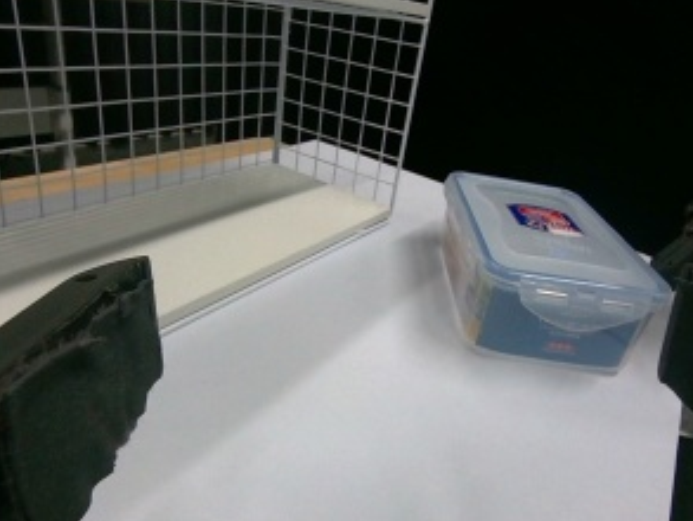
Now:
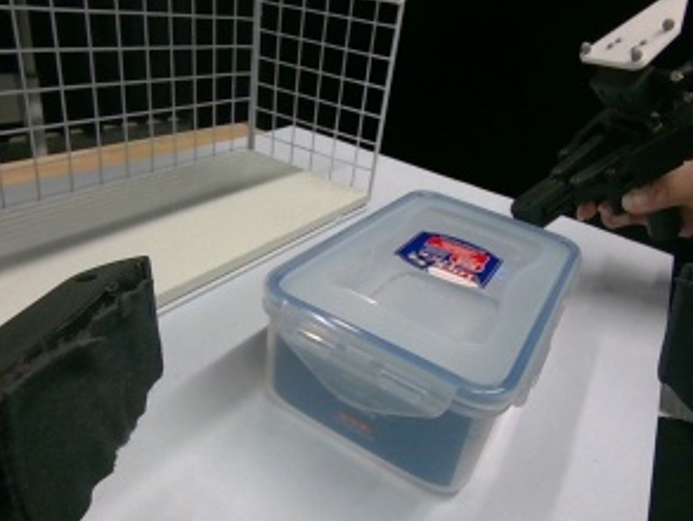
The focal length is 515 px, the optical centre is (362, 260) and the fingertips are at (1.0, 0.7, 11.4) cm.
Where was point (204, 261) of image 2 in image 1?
[224, 275]
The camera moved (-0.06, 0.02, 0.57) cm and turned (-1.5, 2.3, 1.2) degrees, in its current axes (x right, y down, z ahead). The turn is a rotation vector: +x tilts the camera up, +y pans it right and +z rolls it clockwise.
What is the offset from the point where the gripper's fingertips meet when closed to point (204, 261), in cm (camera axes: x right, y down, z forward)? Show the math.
Same point in image 1: (224, 275)
Lens distortion: small
Corrected for the turn = (224, 275) rotated by (1.5, -2.3, -1.2) degrees = (202, 265)
Parallax in y = 265 − 261 = 4 px, too small to triangulate
Estimated depth ≈ 35.2 cm
Right of the camera = (x − centre x) × depth / focal length = (204 − 362) × 35.2 / 515 = -10.8 cm
Down from the camera = (y − centre y) × depth / focal length = (261 − 260) × 35.2 / 515 = 0.1 cm
From the fingertips = (right, down, depth) − fingertips = (-10.8, 0.1, 35.2) − (1.0, 0.7, 11.4) = (-11.8, -0.6, 23.8) cm
Would closing now pinch that exact spot? no
